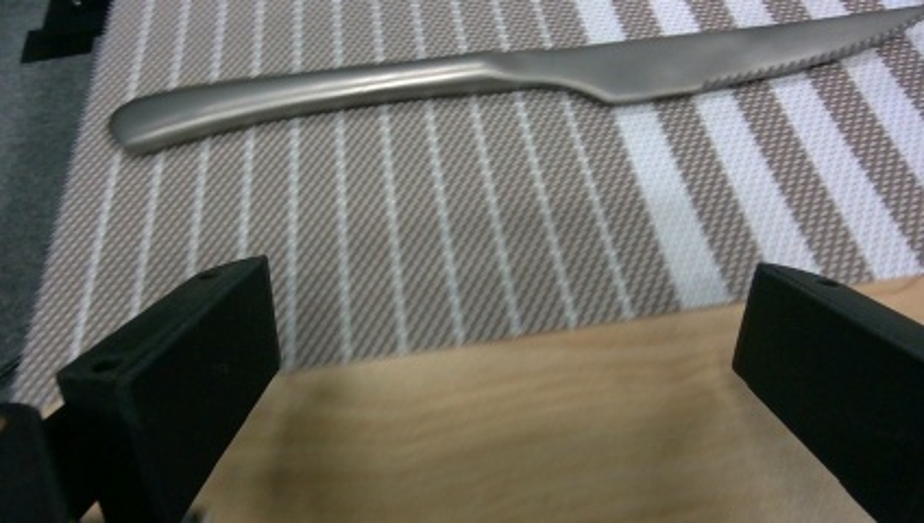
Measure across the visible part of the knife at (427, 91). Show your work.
Actual span ≈ 21.6 cm
Edge pixels: (109, 125), (877, 44)
Apparent span = √((877 - 109)² + (125 - 44)²) = 772 px
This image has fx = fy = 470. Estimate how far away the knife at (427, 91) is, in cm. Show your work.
Distance = focal length × actual span / apparent span = 470 × 21.6 / 772 = 13.2 cm
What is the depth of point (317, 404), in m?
0.103
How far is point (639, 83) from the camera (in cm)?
13.0
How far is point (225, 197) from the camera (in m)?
0.126
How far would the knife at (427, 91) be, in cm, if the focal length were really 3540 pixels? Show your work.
Distance = focal length × actual span / apparent span = 3540 × 21.6 / 772 = 99.0 cm
